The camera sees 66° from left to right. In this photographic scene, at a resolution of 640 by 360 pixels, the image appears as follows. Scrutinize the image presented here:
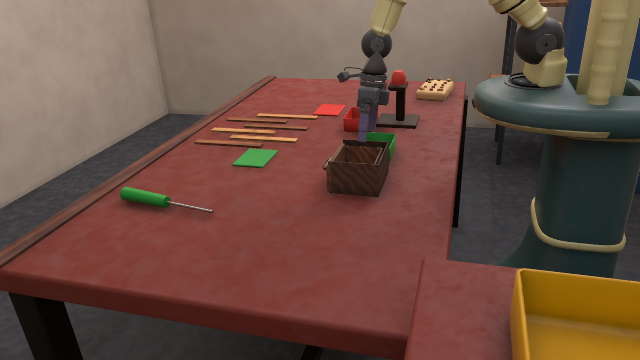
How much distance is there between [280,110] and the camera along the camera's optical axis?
197.0 centimetres

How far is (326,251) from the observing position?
1.049m

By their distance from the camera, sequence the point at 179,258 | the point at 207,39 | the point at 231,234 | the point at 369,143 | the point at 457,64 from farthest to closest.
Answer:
1. the point at 207,39
2. the point at 457,64
3. the point at 369,143
4. the point at 231,234
5. the point at 179,258

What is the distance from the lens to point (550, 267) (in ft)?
4.391

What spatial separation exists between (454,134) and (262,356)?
101.8 cm

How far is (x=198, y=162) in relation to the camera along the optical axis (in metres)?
1.526

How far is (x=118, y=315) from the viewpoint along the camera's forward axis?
1995 mm

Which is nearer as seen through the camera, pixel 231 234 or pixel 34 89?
pixel 231 234

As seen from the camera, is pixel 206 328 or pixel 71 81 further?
pixel 71 81

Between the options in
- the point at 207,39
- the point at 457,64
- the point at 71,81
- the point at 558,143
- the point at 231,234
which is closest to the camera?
the point at 231,234

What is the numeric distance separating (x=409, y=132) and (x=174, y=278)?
0.973 m

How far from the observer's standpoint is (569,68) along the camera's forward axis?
2.522 metres

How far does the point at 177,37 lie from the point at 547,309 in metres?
4.011

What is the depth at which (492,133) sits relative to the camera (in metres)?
3.622

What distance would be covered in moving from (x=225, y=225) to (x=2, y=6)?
100.03 inches

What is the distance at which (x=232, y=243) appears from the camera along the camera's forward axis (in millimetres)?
1096

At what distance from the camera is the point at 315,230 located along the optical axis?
1.128 m

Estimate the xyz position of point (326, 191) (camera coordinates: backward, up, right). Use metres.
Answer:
(-1.304, -0.030, 0.017)

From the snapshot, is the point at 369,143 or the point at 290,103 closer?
the point at 369,143

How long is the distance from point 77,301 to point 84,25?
2978 millimetres

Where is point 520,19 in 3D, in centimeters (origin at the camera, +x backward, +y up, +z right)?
(-117.5, 38.1, 47.5)

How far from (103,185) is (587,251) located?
1.314 meters

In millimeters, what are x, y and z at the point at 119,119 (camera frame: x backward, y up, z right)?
(-3851, 470, -1559)
